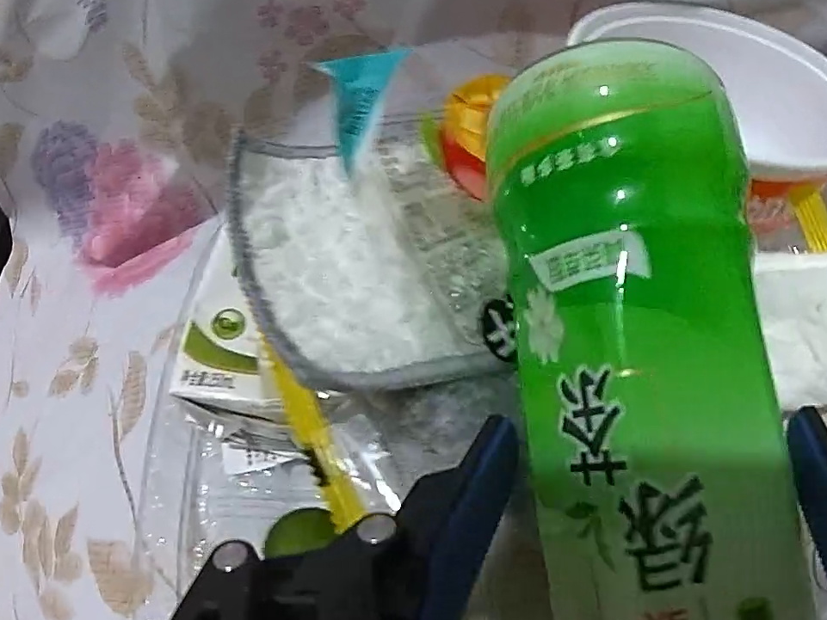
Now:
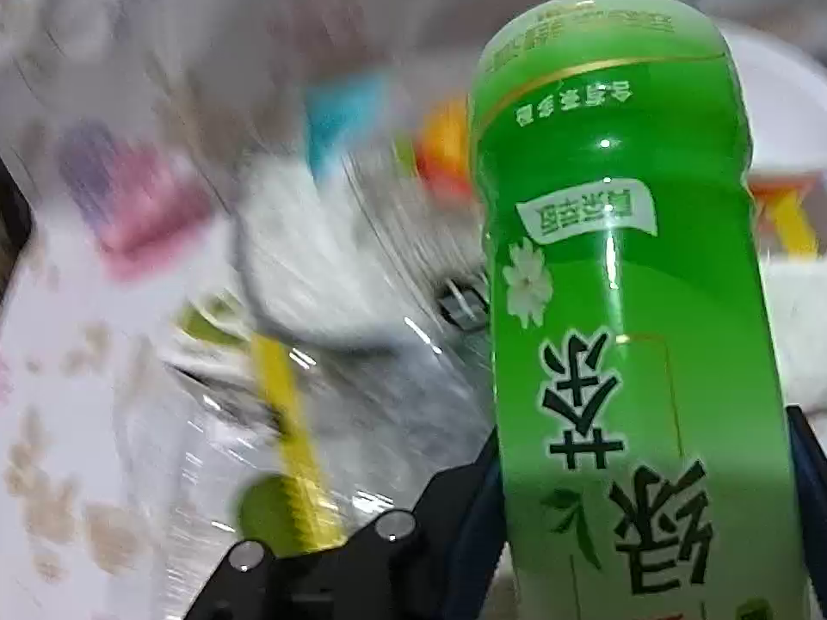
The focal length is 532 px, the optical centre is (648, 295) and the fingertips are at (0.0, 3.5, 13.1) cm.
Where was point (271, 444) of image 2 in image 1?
[296, 473]
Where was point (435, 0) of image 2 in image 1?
out of view
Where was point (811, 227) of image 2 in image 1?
out of view
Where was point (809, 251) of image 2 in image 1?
out of view
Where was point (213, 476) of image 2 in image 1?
[232, 508]
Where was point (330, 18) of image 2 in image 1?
[327, 6]
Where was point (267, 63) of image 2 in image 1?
[258, 54]
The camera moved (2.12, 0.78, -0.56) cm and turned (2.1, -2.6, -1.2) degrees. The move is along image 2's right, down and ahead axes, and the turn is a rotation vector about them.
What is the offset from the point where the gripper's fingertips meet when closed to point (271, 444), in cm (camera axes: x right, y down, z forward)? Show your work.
In image 1: (296, 473)
Lens distortion: too large to triangulate
Depth by eye ≈ 15.8 cm
Right of the camera ≈ -14.3 cm
Down from the camera ≈ 5.6 cm
From the fingertips = (right, down, depth) - fingertips = (-14.3, 5.6, 15.8) - (0.0, 3.5, 13.1) = (-14.3, 2.1, 2.7) cm
Between the fingers? no
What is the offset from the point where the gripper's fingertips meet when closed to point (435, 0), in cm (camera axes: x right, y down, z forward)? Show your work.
In image 1: out of view, so can't triangulate
Depth by eye ≈ 22.1 cm
Right of the camera ≈ -10.7 cm
Down from the camera ≈ -14.8 cm
From the fingertips = (right, down, depth) - fingertips = (-10.7, -14.8, 22.1) - (0.0, 3.5, 13.1) = (-10.7, -18.3, 9.0) cm
Between the fingers? no
